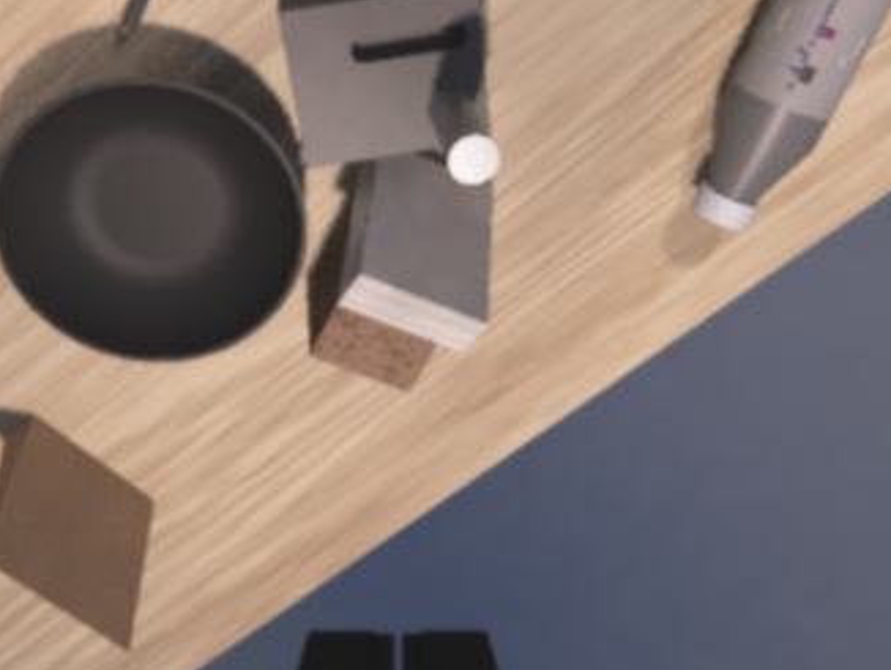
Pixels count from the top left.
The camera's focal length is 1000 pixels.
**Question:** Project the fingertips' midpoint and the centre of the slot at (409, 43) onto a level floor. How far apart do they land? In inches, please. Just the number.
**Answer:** 1.6

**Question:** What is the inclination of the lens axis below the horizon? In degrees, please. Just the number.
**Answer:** 58

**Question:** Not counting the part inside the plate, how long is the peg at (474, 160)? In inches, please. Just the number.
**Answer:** 2.4

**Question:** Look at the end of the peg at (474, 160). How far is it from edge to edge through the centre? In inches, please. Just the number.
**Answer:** 0.7

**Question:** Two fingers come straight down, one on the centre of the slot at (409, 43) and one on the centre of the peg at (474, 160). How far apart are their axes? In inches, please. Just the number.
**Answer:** 1.3

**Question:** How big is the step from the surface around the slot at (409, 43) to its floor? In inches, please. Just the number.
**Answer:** 0.4

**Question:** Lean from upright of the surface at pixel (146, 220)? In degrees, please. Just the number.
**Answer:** 90

